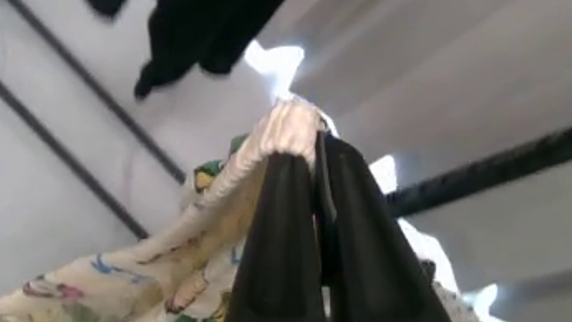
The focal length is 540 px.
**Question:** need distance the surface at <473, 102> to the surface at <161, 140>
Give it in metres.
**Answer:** ~0.617 metres

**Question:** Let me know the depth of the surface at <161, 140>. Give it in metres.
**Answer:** ~1.083 metres

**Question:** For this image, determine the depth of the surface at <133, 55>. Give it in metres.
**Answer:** ~1.105 metres

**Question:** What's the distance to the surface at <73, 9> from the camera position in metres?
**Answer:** ~1.067 metres

